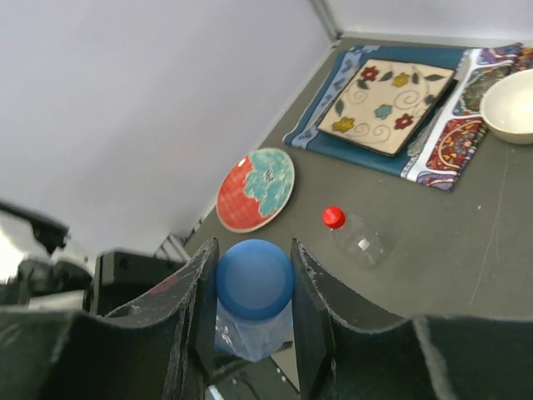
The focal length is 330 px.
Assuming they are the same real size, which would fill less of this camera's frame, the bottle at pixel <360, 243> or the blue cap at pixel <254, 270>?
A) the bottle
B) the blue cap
A
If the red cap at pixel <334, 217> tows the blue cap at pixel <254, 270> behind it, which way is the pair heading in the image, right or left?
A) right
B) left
A
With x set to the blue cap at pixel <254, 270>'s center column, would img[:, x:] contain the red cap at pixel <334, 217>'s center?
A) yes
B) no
A
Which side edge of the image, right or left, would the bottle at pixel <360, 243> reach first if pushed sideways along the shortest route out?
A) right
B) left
A
